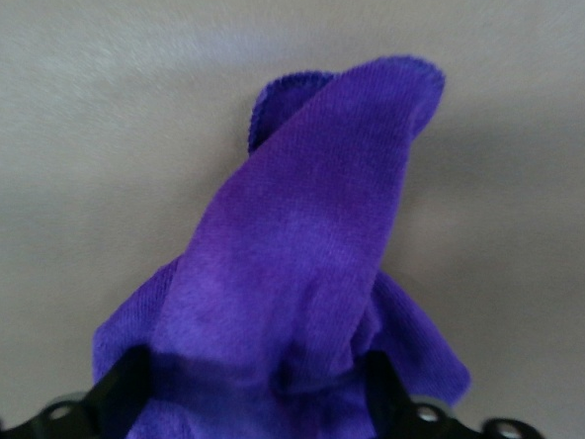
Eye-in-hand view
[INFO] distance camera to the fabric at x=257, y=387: 5 in
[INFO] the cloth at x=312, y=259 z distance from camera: 5 in
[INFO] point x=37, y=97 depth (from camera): 5 in
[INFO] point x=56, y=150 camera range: 6 in
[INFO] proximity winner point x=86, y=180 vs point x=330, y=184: point x=330, y=184
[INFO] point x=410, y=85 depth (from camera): 5 in
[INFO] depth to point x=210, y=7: 5 in
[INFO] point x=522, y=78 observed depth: 5 in
